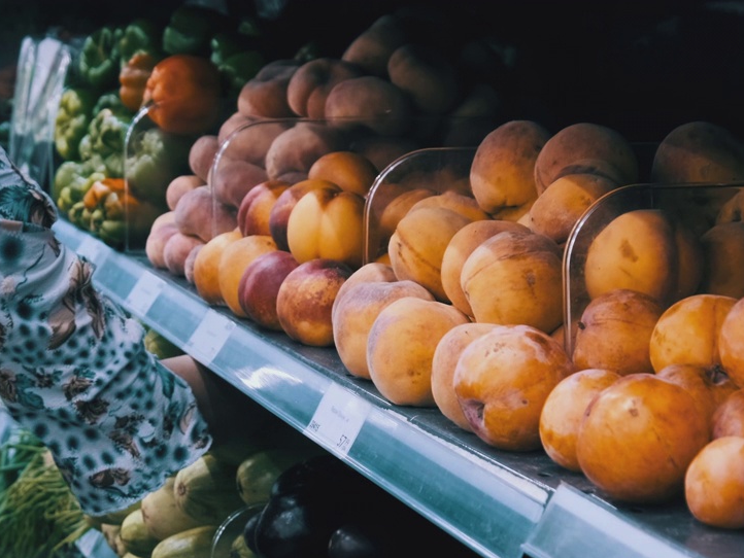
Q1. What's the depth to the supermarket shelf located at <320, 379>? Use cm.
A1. ~132.9 cm.

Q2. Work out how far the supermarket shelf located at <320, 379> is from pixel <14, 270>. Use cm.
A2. ~24.9 cm.

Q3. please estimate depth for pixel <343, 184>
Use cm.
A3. ~157.5 cm.

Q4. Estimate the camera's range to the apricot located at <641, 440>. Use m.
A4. ~1.017 m.

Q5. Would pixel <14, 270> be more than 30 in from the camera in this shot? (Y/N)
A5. Y.

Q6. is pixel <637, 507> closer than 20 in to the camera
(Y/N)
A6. N.

